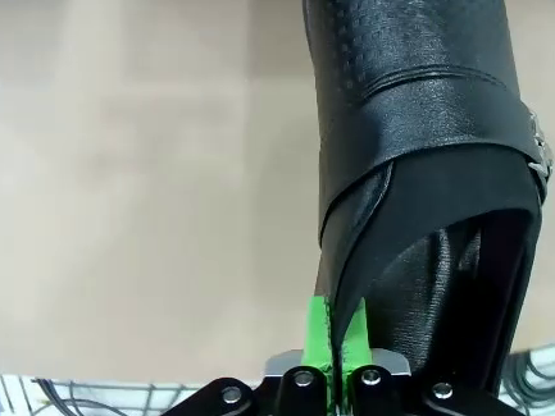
Operator: What's the depth of the spot at pixel [290, 197] in this frame? Reply in plain English.
Robot: Measured from the camera, the spot at pixel [290, 197] is 325 mm away.
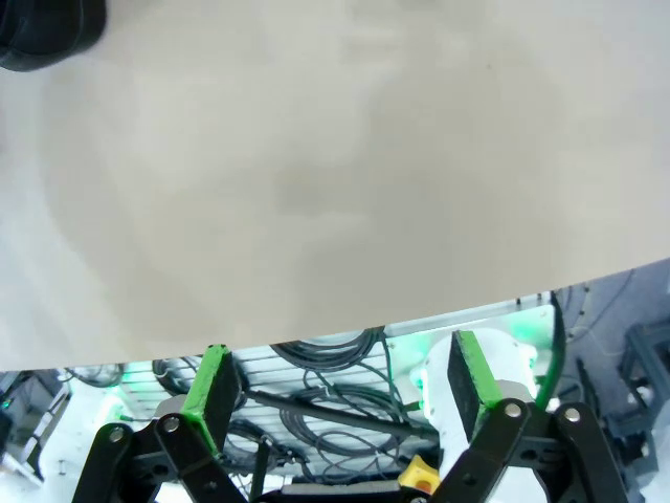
Operator: What's the depth of the shoe @ [47, 31] in this frame? Reply in plain English.
Robot: Measured from the camera, the shoe @ [47, 31] is 152 mm away.
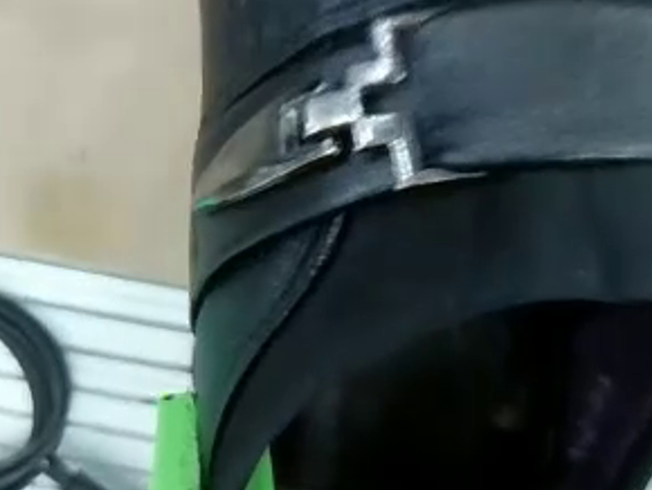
Operator: What's the depth of the shoe @ [475, 1] in this frame? Reply in plain English.
Robot: Measured from the camera, the shoe @ [475, 1] is 100 mm away.
